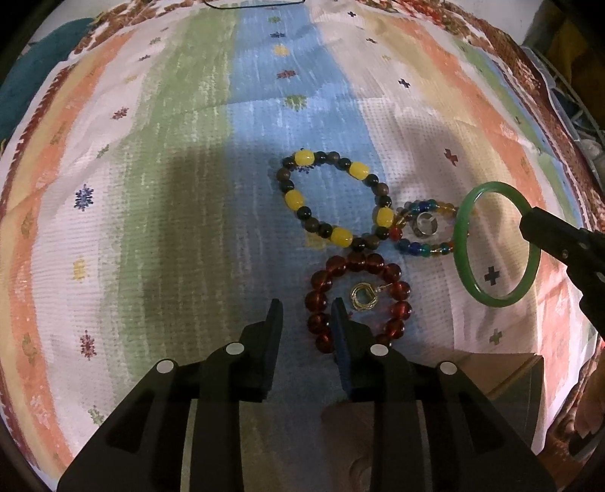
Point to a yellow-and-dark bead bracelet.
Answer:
(333, 235)

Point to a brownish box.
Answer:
(511, 379)

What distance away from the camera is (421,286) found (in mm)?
147

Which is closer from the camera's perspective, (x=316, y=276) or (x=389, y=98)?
(x=316, y=276)

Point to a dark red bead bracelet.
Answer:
(356, 261)

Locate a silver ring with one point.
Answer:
[425,225]

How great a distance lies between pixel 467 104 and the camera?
216mm

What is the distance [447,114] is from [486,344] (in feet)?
0.796

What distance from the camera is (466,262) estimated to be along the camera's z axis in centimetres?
9.1

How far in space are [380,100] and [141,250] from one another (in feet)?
0.781

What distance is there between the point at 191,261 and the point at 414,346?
0.156m

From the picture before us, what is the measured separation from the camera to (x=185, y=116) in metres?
0.157

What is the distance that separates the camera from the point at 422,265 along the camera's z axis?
15.1 cm

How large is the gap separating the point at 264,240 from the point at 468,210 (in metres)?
0.118

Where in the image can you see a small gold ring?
[364, 297]

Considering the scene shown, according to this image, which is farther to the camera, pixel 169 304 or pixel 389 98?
pixel 389 98

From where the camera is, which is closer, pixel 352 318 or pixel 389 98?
pixel 352 318

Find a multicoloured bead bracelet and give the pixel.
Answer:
(424, 248)

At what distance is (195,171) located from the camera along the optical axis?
147 millimetres

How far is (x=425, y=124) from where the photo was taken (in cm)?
18.3

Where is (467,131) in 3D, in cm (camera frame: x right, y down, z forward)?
(18.5, -13.6, 19.4)

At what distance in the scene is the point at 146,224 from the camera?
0.432 ft

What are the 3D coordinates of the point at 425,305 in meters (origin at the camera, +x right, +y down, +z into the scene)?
(0.084, 0.039, 0.144)
